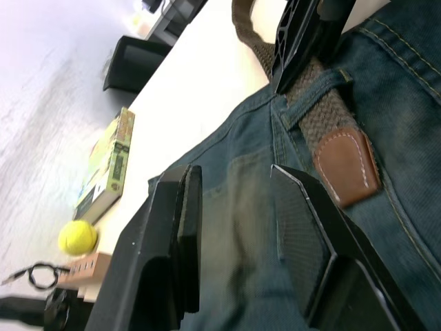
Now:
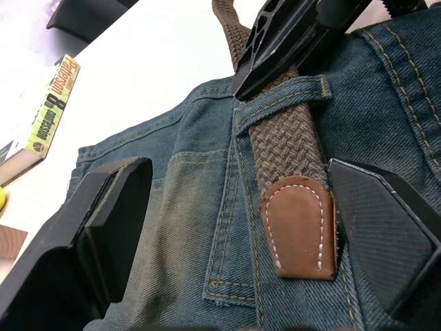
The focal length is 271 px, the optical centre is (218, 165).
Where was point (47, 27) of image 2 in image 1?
[104, 90]
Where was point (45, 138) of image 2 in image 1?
[118, 179]
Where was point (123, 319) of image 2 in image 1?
[217, 293]
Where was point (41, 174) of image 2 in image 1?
[122, 208]
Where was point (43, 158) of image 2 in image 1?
[120, 196]
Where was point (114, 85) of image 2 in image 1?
[167, 122]
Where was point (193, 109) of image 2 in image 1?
[238, 121]
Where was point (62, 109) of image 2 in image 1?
[127, 152]
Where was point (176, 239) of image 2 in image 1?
[246, 223]
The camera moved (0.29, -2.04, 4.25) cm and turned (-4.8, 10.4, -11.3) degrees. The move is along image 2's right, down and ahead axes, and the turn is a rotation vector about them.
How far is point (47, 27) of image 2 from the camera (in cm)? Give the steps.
In image 1: (104, 90)
Lens distortion: small
Corrected for the turn = (104, 90) rotated by (4.8, -10.4, 11.3) degrees = (58, 27)
Parallax in x = 58 - 47 = 11 px
Pixels from centre = 58 - 218 = -160 px
Depth = (focal length · move right - pixels from centre · move ahead) / parallax = (271 · 0.29 - (-160) · 4.25) / 11 = (78.59 - (-680)) / 11 = 758.59 / 11 = 69.0 cm
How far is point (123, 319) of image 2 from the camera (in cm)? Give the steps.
In image 1: (217, 293)
Lens distortion: small
Corrected for the turn = (217, 293) rotated by (4.8, -10.4, 11.3) degrees = (146, 262)
Parallax in y = 262 - 319 = -57 px
Pixels from centre = 262 - 165 = 97 px
Depth = (focal length · move down - pixels from centre · move ahead) / parallax = (271 · (-2.04) - 97 · 4.25) / (-57) = (-552.84 - 412.25) / (-57) = -965.09 / (-57) = 16.9 cm
